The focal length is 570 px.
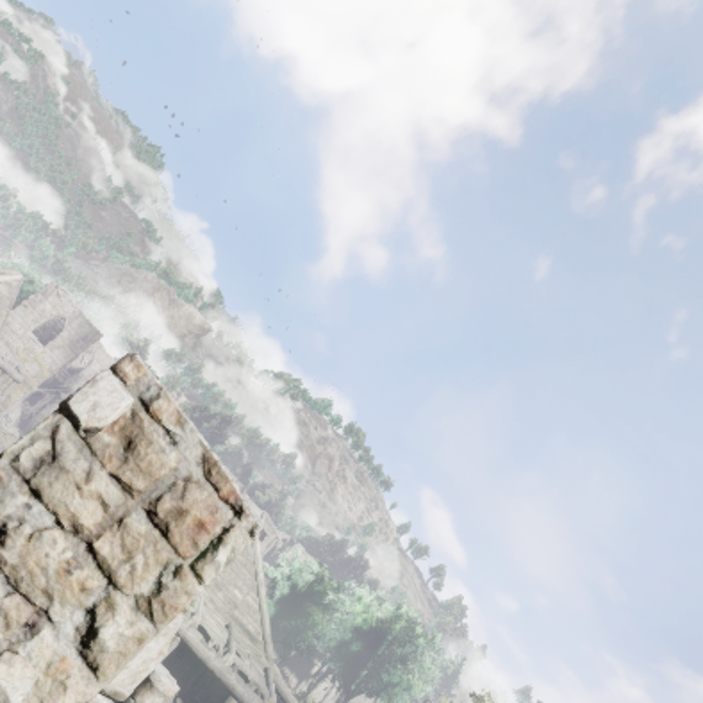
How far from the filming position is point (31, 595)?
2761 mm

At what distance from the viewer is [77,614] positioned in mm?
2840

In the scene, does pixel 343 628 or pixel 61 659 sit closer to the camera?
pixel 61 659

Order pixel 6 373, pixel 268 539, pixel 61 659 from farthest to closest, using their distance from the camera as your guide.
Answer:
1. pixel 268 539
2. pixel 6 373
3. pixel 61 659

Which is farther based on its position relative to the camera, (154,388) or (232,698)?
(232,698)

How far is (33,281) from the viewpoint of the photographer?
52.6 m

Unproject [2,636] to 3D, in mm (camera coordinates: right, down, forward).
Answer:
(-1779, 1453, 2686)

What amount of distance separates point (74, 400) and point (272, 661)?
72.1 ft

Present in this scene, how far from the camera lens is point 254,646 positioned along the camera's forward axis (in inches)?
839

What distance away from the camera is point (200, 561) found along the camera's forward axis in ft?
10.3

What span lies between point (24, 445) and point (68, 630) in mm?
1003

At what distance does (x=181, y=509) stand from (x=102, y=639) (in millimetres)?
778

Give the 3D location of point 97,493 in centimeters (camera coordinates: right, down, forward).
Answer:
(-139, 78, 295)

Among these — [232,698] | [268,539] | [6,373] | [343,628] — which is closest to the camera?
[232,698]

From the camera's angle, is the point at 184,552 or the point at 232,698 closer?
the point at 184,552

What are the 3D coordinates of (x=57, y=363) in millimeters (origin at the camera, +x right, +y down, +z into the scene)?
(-24870, 1099, 45745)

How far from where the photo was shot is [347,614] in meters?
42.5

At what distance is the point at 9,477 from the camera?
2794mm

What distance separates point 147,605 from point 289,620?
3255 cm

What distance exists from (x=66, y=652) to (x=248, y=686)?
19201mm

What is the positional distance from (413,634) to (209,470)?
31505 mm

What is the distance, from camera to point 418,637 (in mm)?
30198

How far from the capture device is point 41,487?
2.84 m
